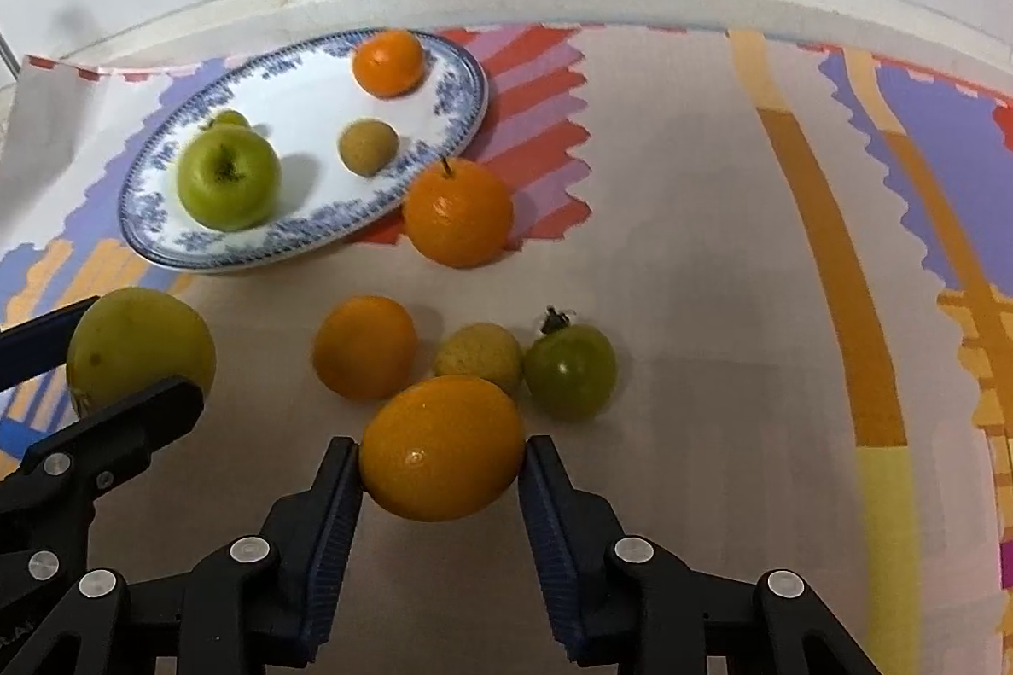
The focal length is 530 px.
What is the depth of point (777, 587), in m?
0.06
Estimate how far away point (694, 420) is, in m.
0.15
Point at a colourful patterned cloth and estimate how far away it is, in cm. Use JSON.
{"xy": [847, 266], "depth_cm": 16.9}
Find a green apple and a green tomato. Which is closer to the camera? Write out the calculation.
Green apple: pixel (226, 170), depth: about 20.7 cm
Green tomato: pixel (572, 363), depth: about 14.3 cm
Comparison: 14.3 < 20.7
Closer to the camera: green tomato
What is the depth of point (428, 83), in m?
0.28
